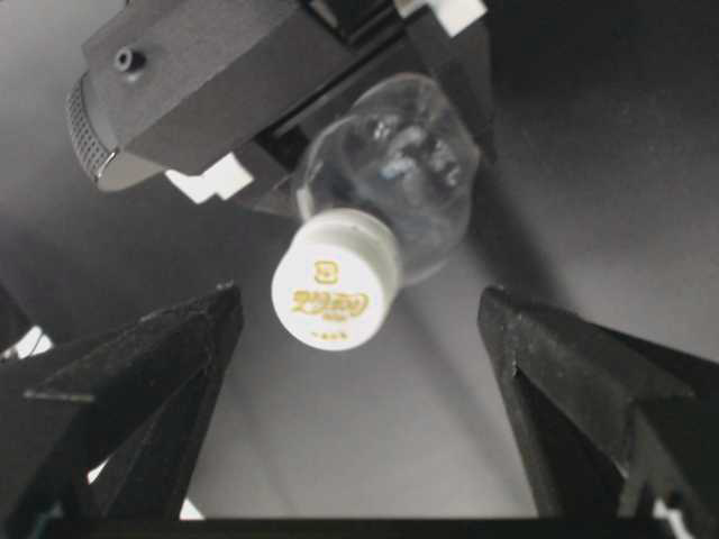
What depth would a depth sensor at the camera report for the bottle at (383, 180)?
23.3 cm

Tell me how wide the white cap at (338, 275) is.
2.9 cm

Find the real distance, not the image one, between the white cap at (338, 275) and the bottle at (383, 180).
6.2 cm

